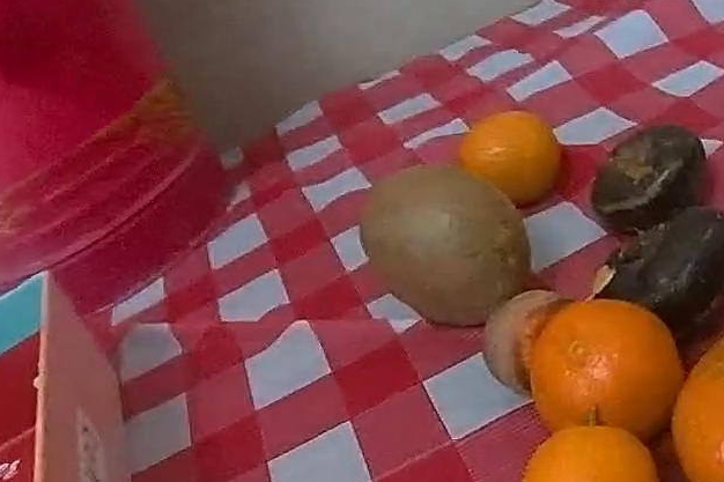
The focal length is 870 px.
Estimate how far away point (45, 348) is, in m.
0.255
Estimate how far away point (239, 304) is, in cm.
35.7
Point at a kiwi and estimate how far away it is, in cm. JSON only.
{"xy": [442, 236], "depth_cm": 26.2}
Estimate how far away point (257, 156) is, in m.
0.493
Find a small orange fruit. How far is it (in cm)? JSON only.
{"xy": [514, 147], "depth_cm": 32.7}
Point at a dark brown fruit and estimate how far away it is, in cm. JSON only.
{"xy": [648, 179], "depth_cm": 28.3}
